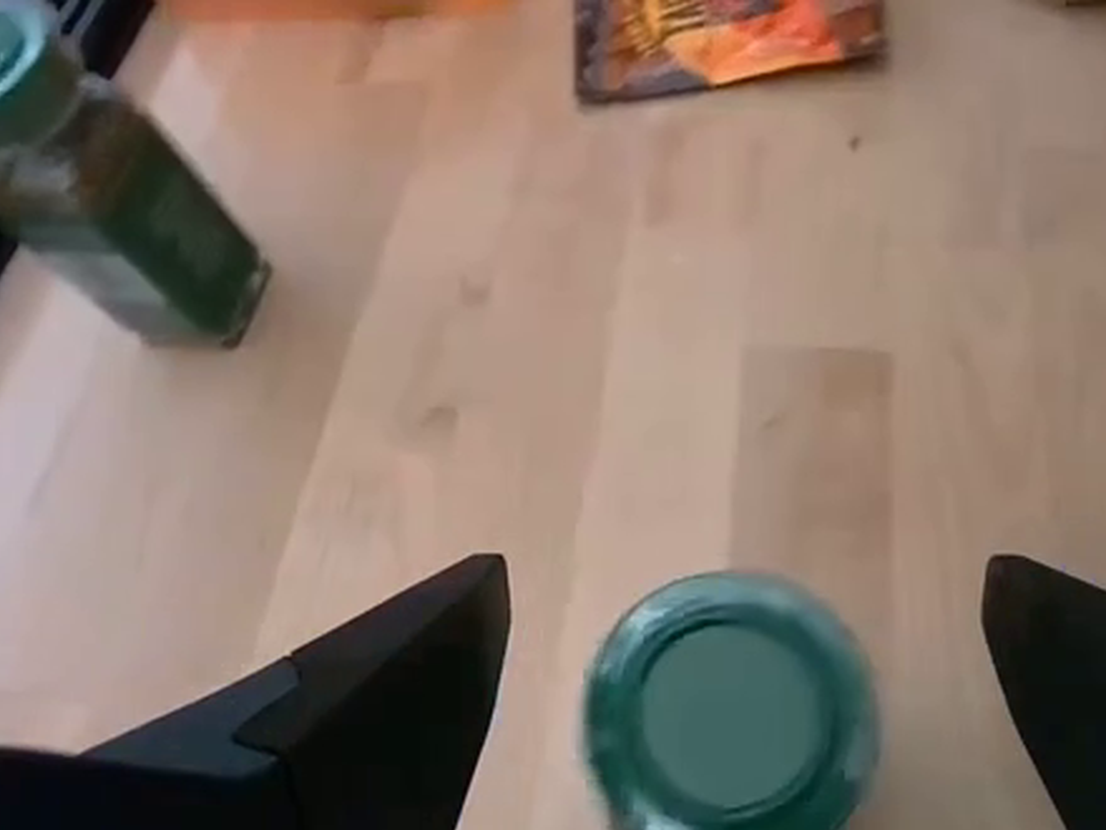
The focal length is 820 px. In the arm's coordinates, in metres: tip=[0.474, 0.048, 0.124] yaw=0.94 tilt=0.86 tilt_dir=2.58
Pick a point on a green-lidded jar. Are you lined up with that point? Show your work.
Green-lidded jar: at (732, 730)
Going straight down, the gripper lands at: (747, 643)
Gap right in the picture ≈ -0.003 m
Gap up in the picture ≈ -0.013 m
Picture right, in the arm's axes = (cos(yaw), sin(yaw)) = (cos(0.94), sin(0.94)) = (0.590, 0.808)
Picture up, in the arm's axes = (-sin(yaw), cos(yaw)) = (-0.808, 0.590)
Move = gap right × picture right + gap up × picture up = -0.003 × (0.590, 0.808) + (-0.013) × (-0.808, 0.590) = (0.009, -0.010) m
Target = tip + move = (0.474, 0.048) + (0.009, -0.010) = (0.483, 0.038) m
Length of the move = √(0.009² + (-0.010)²) = 0.013 m
Lined up (within 0.02 m)? 0.013 < 0.02, so yes
